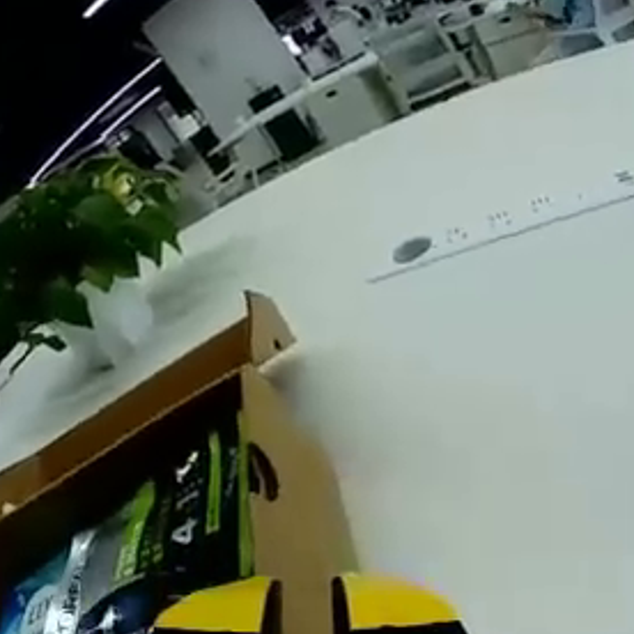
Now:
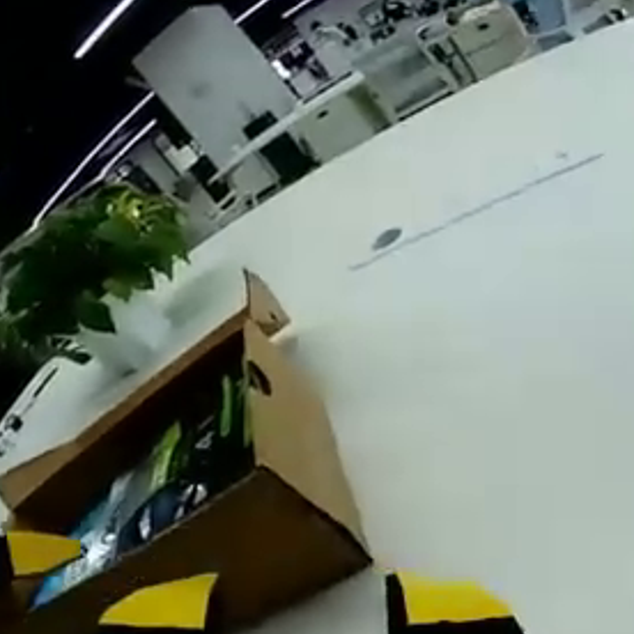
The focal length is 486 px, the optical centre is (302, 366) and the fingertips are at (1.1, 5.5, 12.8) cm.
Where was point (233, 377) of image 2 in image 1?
[223, 438]
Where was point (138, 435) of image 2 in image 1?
[104, 485]
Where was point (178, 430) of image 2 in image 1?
[151, 493]
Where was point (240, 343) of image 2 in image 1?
[235, 394]
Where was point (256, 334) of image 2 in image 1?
[256, 381]
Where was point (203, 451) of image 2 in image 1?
[181, 547]
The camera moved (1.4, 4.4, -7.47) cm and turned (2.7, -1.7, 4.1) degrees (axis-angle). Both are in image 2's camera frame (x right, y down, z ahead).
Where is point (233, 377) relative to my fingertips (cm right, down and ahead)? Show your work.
Match in image 1: (223, 438)
Lens distortion: small
Corrected for the turn = (223, 438) rotated by (-2.7, 1.7, -4.1) degrees = (243, 466)
Disparity in y = 466 − 377 = 89 px
Pixels from centre = 466 − 366 = 100 px
Depth = (focal length × move down − pixels from centre × move ahead) ÷ disparity = (486 × 4.4 − 100 × (-7.47)) ÷ 89 = (2138.4 − (-747)) ÷ 89 = 2885.4 ÷ 89 = 32.4 cm
Right of the camera = (x − centre x) × depth ÷ focal length = (233 − 302) × 32.4 ÷ 486 = -4.6 cm
Down from the camera = (y − centre y) × depth ÷ focal length = (377 − 366) × 32.4 ÷ 486 = 0.7 cm
From the fingertips = (right, down, depth) − fingertips = (-4.6, 0.7, 32.4) − (1.1, 5.5, 12.8) = (-5.7, -4.8, 19.6) cm
Is that point where the fingertips would close? no
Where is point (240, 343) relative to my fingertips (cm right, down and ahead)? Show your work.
Match in image 1: (235, 394)
Lens distortion: small
Corrected for the turn = (235, 394) rotated by (-2.7, 1.7, -4.1) degrees = (252, 421)
Disparity in y = 421 − 343 = 78 px
Pixels from centre = 421 − 366 = 55 px
Depth = (focal length × move down − pixels from centre × move ahead) ÷ disparity = (486 × 4.4 − 55 × (-7.47)) ÷ 78 = (2138.4 − (-410.85)) ÷ 78 = 2549.25 ÷ 78 = 32.7 cm
Right of the camera = (x − centre x) × depth ÷ focal length = (240 − 302) × 32.7 ÷ 486 = -4.2 cm
Down from the camera = (y − centre y) × depth ÷ focal length = (343 − 366) × 32.7 ÷ 486 = -1.5 cm
From the fingertips = (right, down, depth) − fingertips = (-4.2, -1.5, 32.7) − (1.1, 5.5, 12.8) = (-5.3, -7.0, 19.9) cm
Is that point where the fingertips would close? no
